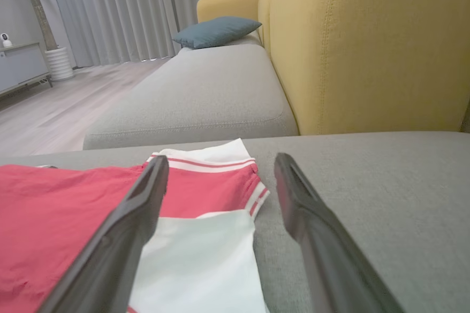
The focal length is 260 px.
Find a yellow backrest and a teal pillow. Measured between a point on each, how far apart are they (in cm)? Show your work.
Yellow backrest: at (378, 15), depth ≈ 43.7 cm
Teal pillow: at (209, 33), depth ≈ 164.7 cm
Offset in the image plane ≈ 56.4 cm
Depth offset = 164.7 - 43.7 = 121.0 cm
Total distance = √(offset in the image plane² + depth offset²) = √(56.4² + 121.0²) = 133.5 cm
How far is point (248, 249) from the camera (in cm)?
21.9
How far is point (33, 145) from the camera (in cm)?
153.5
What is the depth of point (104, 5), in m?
3.607
